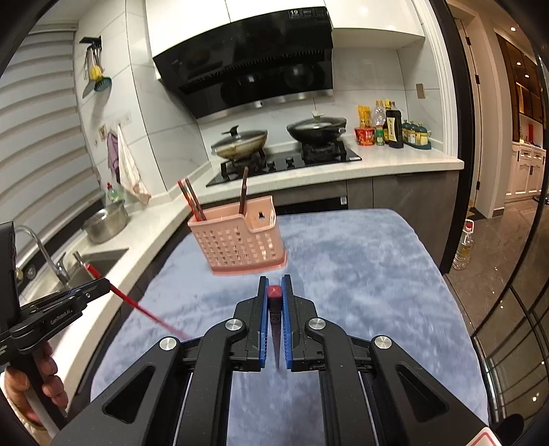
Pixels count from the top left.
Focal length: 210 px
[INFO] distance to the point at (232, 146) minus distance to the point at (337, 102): -6.3 inches
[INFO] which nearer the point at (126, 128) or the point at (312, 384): the point at (312, 384)
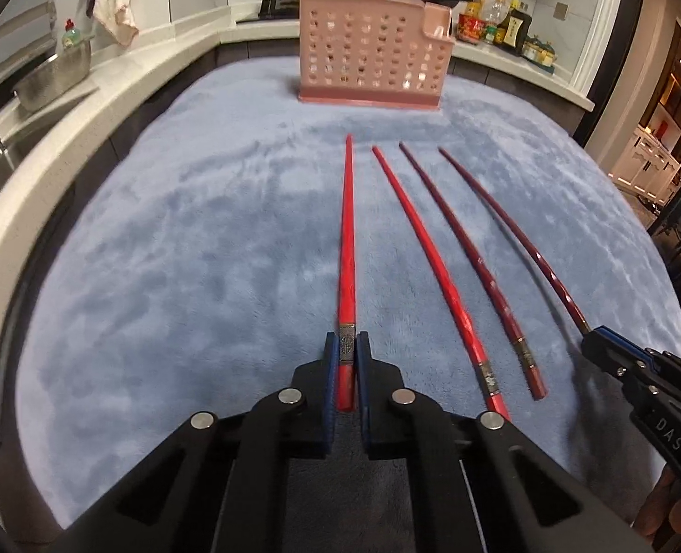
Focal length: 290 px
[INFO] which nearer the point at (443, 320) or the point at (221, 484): the point at (221, 484)
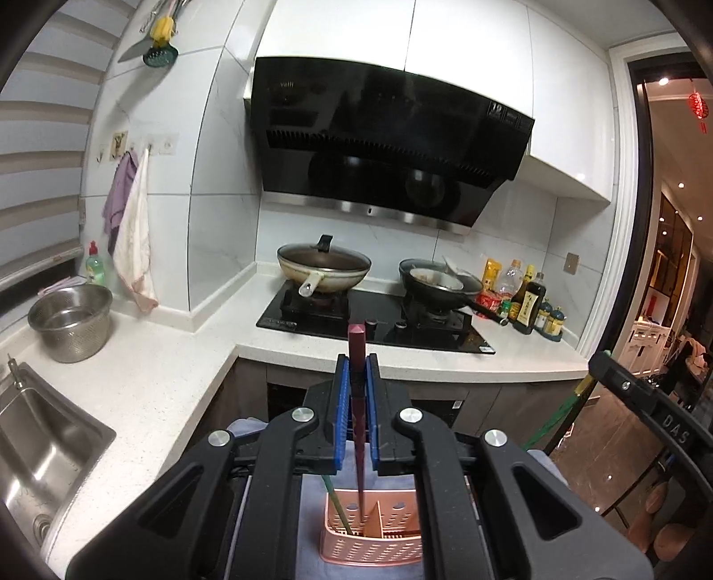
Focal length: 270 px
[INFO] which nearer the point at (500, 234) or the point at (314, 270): the point at (314, 270)
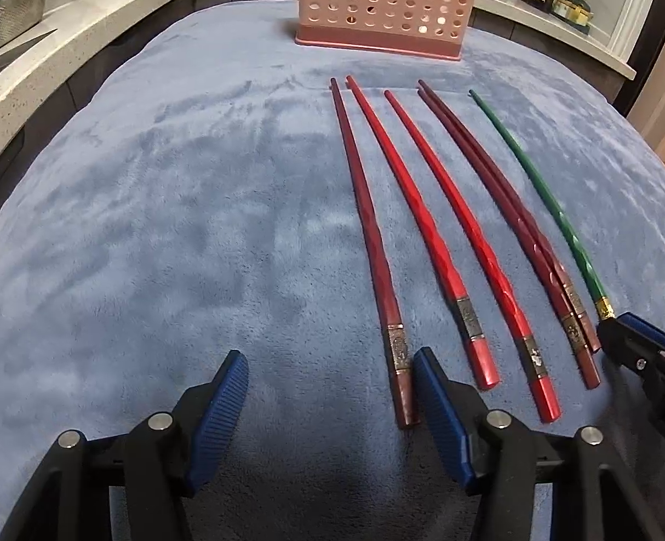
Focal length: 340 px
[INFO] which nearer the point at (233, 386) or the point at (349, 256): the point at (233, 386)
